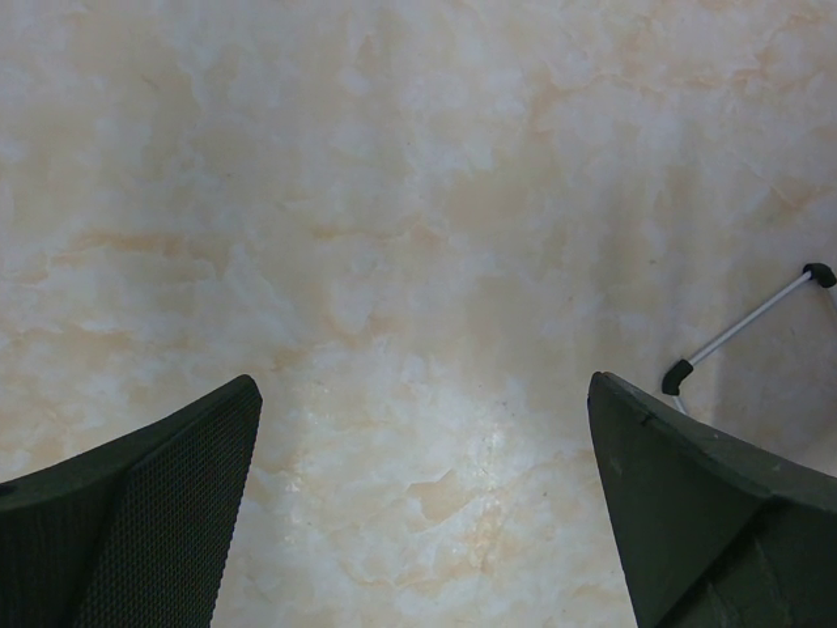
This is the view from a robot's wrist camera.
Tool tip moves 3 inches along its heading. Still short of the thin metal stand rod seen at <717, 343> afterwards? Return a boolean.
true

Compute the lateral displacement of the thin metal stand rod seen at <717, 343> from the center of the fingertips. Give it in inches. Round it.
right: 8 inches

